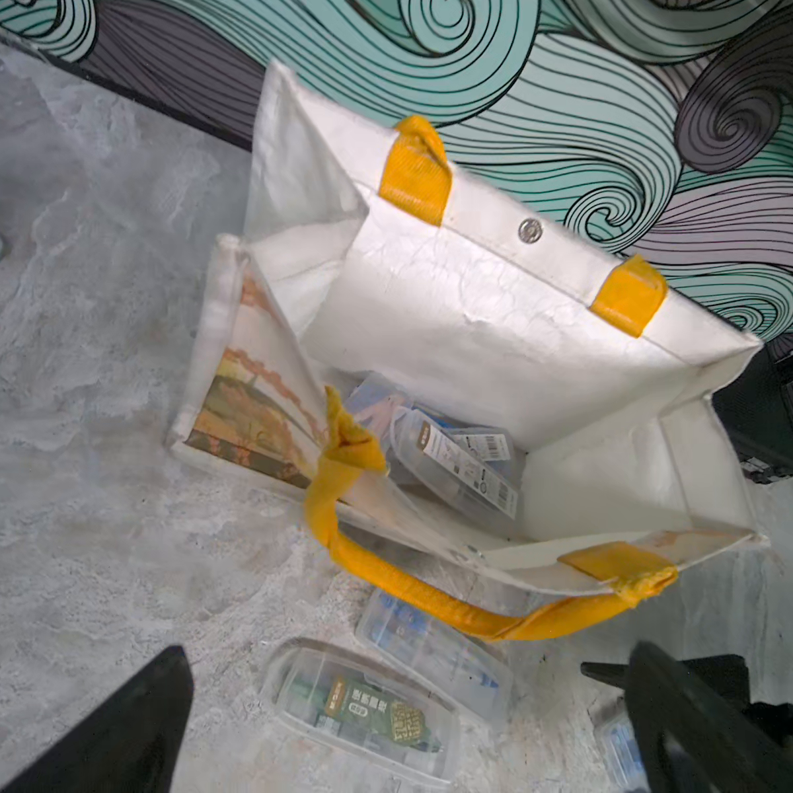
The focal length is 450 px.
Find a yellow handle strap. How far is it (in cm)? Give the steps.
Position in the image: (415, 186)
Endpoints: (387, 160), (451, 177)
Apparent span = √((451 − 387)² + (177 − 160)²) = 66 px
Real span ≈ 3.7 cm
Depth = focal length × real span ÷ apparent span = 450 × 3.7 ÷ 66 = 25.2 cm
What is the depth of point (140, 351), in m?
0.35
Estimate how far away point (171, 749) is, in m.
0.09
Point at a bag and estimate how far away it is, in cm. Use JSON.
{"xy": [388, 271], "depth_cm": 27.4}
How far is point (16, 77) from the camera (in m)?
0.40
